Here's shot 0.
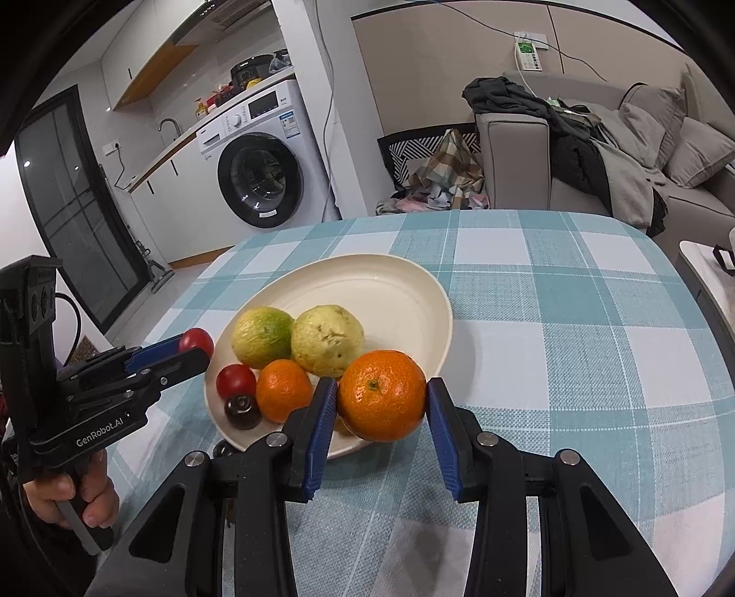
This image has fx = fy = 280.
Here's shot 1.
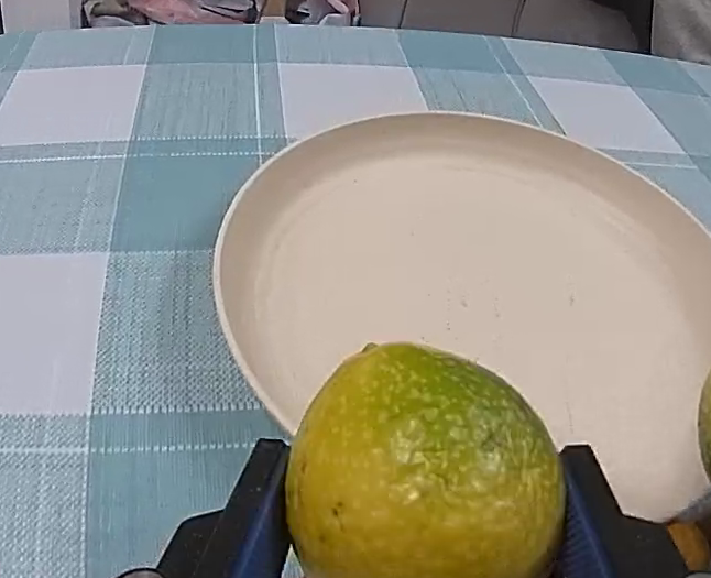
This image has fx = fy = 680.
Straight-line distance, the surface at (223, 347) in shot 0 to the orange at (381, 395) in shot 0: seven inches.
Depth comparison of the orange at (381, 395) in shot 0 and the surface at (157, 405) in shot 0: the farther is the surface at (157, 405) in shot 0.
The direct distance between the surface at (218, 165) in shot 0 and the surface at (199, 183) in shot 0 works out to fifteen inches.
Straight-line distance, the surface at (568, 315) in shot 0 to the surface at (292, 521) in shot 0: nine inches.
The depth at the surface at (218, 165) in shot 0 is forty inches.
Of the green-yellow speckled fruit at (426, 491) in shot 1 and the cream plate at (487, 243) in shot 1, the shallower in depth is the green-yellow speckled fruit.
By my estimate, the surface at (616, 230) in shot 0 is ten inches from the camera.
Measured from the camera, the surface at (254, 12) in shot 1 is forty-nine inches away.
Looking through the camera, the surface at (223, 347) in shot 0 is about nine inches away.
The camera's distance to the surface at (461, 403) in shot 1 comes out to four inches.
